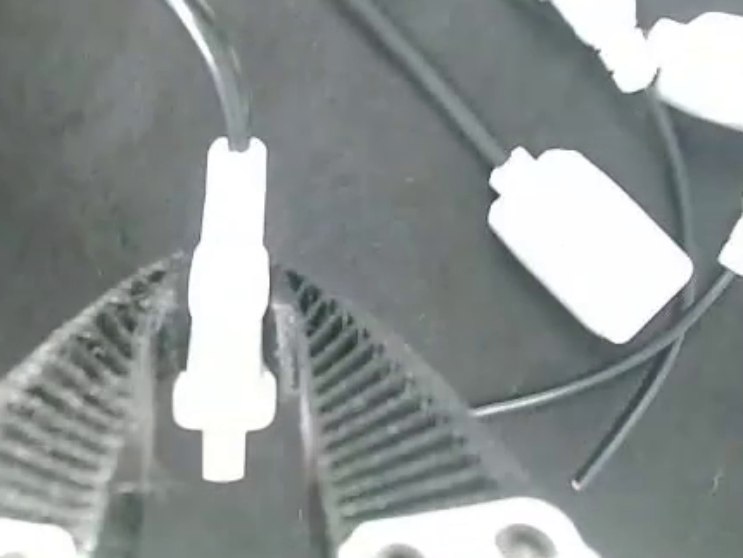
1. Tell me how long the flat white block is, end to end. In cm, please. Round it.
About 5cm.
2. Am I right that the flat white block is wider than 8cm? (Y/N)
N.
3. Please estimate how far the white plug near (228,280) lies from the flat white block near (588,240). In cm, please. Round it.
About 13cm.
